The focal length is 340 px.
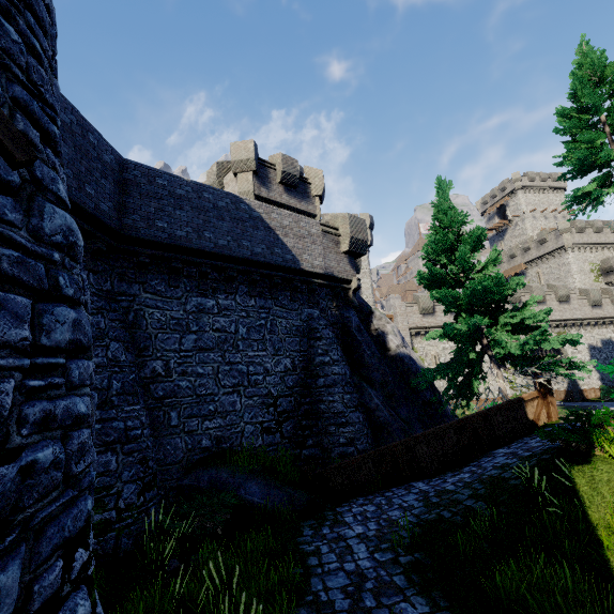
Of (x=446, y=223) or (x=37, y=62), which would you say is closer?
(x=37, y=62)

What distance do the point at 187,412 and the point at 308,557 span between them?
219 inches

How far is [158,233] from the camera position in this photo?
10.6 m

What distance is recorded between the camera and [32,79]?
367 cm

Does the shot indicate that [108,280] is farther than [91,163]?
Yes

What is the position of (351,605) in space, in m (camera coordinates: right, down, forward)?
(0.65, 4.47, 5.09)

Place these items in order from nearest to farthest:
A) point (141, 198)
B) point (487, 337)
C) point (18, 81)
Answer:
point (18, 81) < point (141, 198) < point (487, 337)

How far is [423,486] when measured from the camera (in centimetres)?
969

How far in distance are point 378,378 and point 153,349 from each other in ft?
29.8

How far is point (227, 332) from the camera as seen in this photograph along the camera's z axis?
1193cm

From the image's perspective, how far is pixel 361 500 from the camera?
9581 mm

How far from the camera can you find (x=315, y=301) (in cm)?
1483

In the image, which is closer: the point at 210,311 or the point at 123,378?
the point at 123,378

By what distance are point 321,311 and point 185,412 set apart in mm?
7200

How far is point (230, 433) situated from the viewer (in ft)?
36.7

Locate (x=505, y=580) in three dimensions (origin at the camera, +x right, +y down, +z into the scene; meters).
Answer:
(2.87, 3.98, 5.04)

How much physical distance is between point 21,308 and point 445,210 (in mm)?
15139

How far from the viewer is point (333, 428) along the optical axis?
12.8m

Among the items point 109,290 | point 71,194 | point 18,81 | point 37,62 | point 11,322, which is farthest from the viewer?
point 109,290

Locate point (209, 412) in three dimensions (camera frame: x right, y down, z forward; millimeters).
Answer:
(-3169, 3391, 10867)

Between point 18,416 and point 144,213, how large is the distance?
9.19 meters

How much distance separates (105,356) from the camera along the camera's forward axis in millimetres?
8561

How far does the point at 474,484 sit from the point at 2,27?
37.4ft
